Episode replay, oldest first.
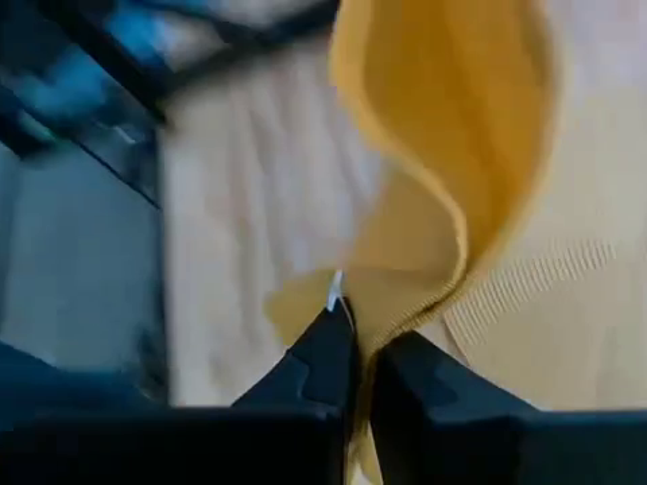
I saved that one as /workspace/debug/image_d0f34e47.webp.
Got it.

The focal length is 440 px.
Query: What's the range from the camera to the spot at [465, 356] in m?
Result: 0.423
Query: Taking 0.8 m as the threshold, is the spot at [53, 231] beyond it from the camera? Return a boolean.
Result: True
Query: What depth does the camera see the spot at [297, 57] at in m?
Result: 0.647
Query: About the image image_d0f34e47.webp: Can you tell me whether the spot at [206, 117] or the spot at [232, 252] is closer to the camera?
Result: spot at [232, 252]
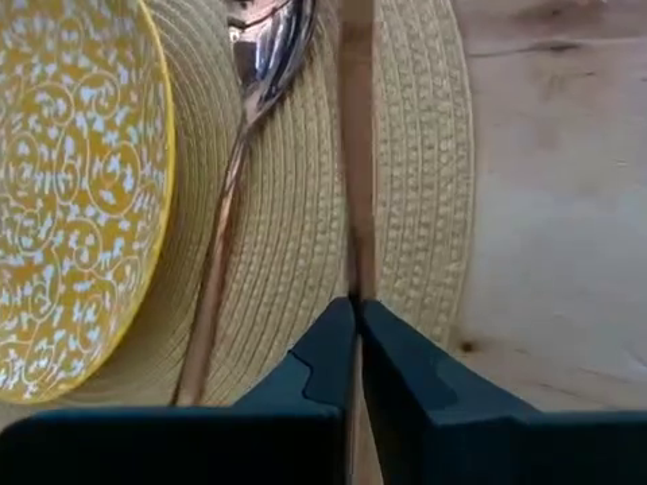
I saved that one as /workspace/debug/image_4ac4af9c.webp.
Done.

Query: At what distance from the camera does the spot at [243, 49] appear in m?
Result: 0.176
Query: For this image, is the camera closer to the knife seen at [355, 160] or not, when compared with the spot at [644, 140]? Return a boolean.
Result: False
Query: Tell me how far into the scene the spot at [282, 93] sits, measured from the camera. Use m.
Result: 0.167
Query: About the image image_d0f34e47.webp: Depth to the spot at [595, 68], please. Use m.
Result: 0.484
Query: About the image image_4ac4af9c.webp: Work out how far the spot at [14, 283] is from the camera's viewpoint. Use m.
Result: 0.231
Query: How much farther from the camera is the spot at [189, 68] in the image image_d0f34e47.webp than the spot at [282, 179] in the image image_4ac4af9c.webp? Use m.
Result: 0.522
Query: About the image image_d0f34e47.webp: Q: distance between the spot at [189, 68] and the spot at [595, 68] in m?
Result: 0.555
